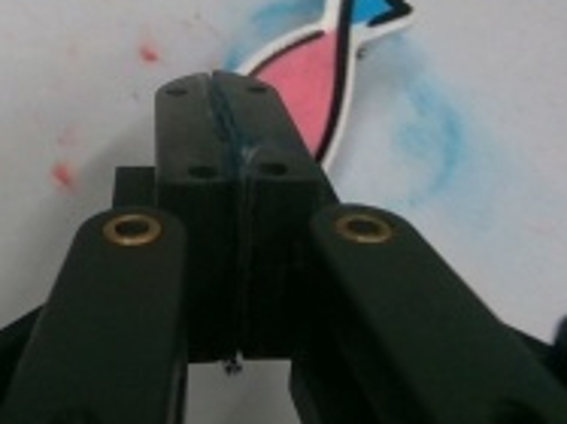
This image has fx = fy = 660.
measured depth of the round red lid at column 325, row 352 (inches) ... not in the image
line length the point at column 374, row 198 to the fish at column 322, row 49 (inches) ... 1.2
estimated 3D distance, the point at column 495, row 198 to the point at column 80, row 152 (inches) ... 2.9
